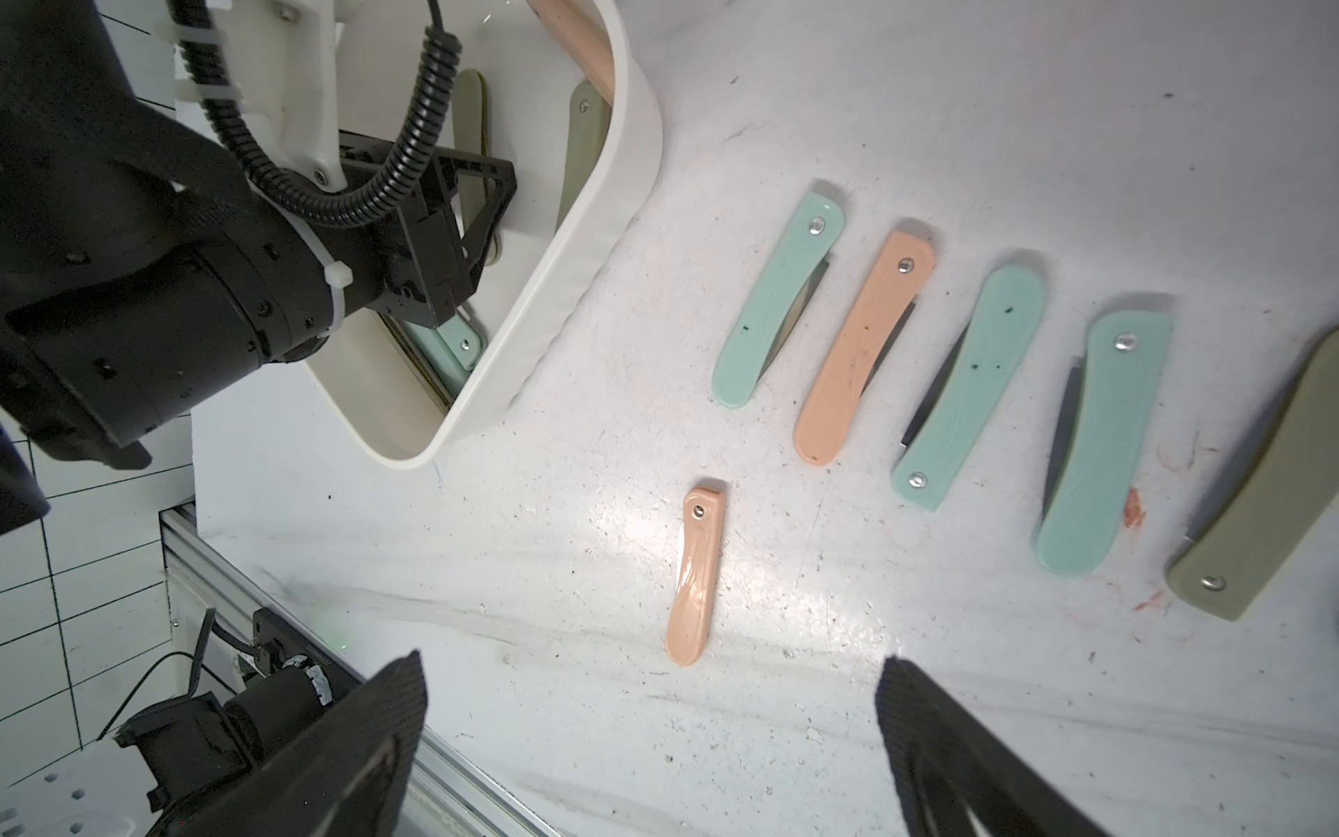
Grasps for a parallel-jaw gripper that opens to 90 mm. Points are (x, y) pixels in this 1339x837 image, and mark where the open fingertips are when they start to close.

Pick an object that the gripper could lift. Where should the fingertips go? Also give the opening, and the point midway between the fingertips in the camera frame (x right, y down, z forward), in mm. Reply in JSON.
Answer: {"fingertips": [[664, 562], [736, 588]], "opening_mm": 43, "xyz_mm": [28, 82, 262]}

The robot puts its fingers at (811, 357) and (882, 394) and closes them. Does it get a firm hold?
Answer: Yes

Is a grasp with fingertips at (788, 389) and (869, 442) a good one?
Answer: Yes

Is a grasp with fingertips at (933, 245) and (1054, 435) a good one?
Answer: No

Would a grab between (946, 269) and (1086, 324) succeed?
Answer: No

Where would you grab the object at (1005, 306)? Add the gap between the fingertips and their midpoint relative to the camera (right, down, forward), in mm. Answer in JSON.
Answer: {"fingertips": [[917, 371], [1013, 405]], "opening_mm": 37, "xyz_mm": [131, -12, 196]}

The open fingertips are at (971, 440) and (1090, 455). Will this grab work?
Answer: No

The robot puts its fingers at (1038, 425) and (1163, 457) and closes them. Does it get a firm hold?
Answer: Yes

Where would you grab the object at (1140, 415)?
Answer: [[1028, 438], [1171, 460]]

